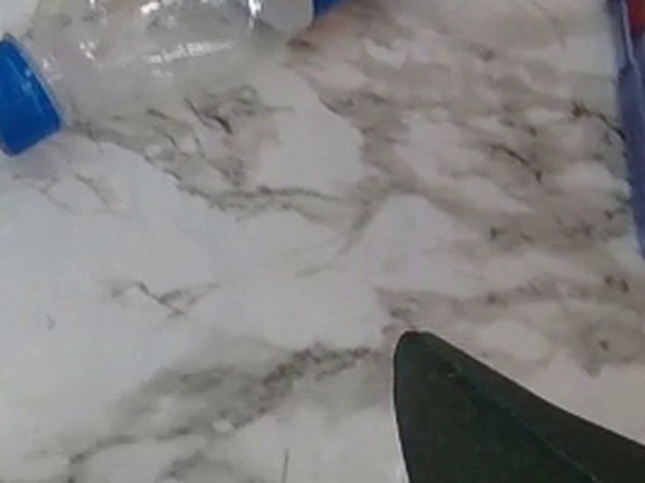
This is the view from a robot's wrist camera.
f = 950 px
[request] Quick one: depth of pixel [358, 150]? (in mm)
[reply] ~317 mm
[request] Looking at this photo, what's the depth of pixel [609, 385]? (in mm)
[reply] ~323 mm
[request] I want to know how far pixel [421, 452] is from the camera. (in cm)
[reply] ~13.9 cm
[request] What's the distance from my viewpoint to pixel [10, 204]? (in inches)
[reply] ~11.1 in
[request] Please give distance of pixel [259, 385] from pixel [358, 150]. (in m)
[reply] ~0.084 m
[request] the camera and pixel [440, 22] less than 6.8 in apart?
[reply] no
